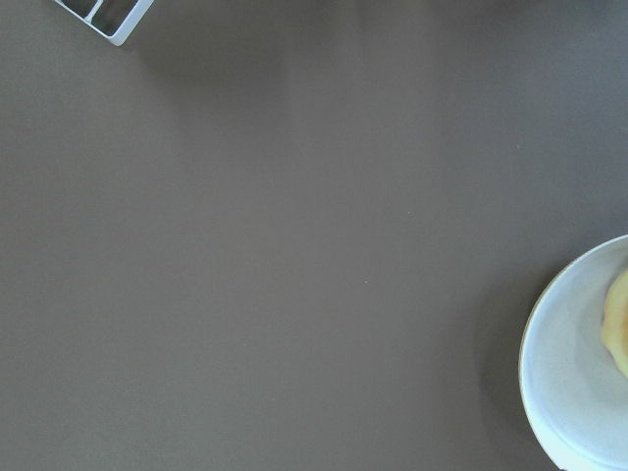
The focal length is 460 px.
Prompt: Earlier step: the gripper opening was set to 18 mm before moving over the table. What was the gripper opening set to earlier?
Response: The gripper opening was set to 18 mm.

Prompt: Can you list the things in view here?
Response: A grey surface, a round white dish with something pale yellow in it, and part of a silvery object with dark openings.

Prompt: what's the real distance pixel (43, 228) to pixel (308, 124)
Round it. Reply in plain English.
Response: I'd say 9 inches.

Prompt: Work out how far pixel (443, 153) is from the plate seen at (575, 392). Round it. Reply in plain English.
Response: 8 inches or so.

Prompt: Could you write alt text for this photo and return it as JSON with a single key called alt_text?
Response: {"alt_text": "A plain grey surface with part of a round white dish holding something pale yellow at the right edge and a silvery object in the top left corner."}

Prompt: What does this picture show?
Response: It shows a mostly empty grey surface, with a white dish holding a pale yellow item partly visible on the right and a bit of a silvery object at the upper left.

